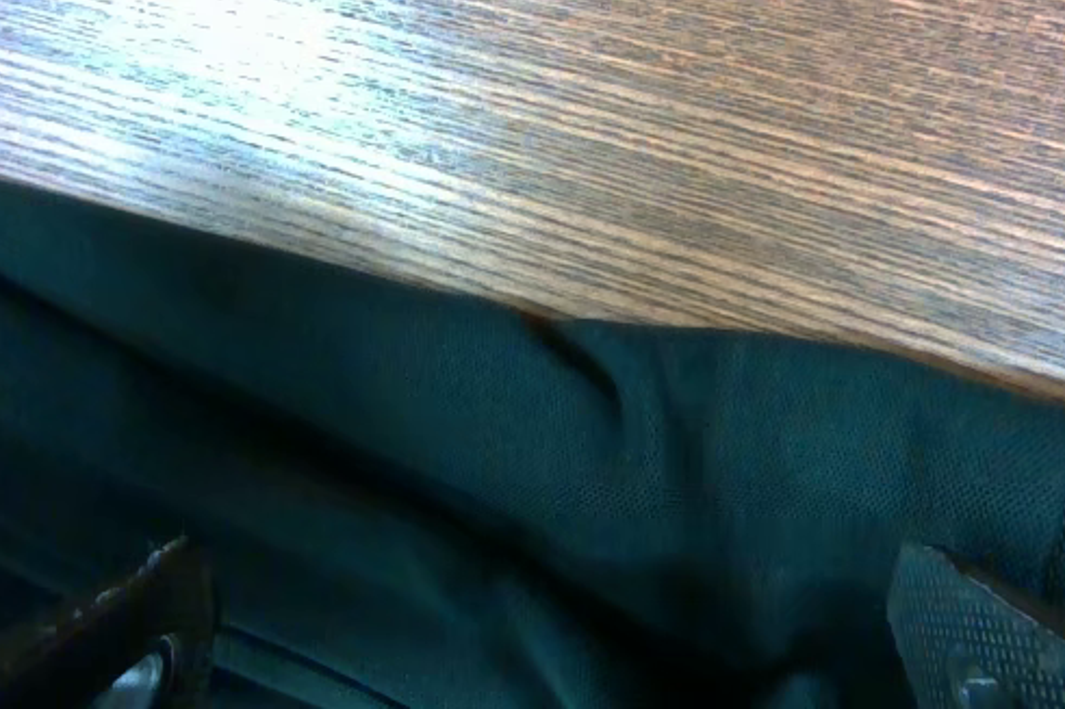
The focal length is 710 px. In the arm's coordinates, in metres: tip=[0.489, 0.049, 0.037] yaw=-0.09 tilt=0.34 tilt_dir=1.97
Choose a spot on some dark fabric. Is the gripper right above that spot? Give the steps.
Dark fabric: pixel (525, 512)
Going straight down, the gripper lands at: (607, 468)
Offset right in the image ≈ -0.016 m
Offset up in the image ≈ -0.011 m
Image right, in the arm's axes = (cos(yaw), sin(yaw)) = (cos(-0.09), sin(-0.09)) = (0.996, -0.090)
Image up, in the arm's axes = (-sin(yaw), cos(yaw)) = (0.090, 0.996)
Move = offset right · image right + offset up · image up = -0.016 · (0.996, -0.090) + (-0.011) · (0.090, 0.996) = (-0.017, -0.010) m
Target = tip + move = (0.489, 0.049) + (-0.017, -0.010) = (0.472, 0.039) m
Distance to move = √((-0.017)² + (-0.010)²) = 0.01972 m
Lined up (within 0.02 m)? 0.01972 < 0.02, so yes
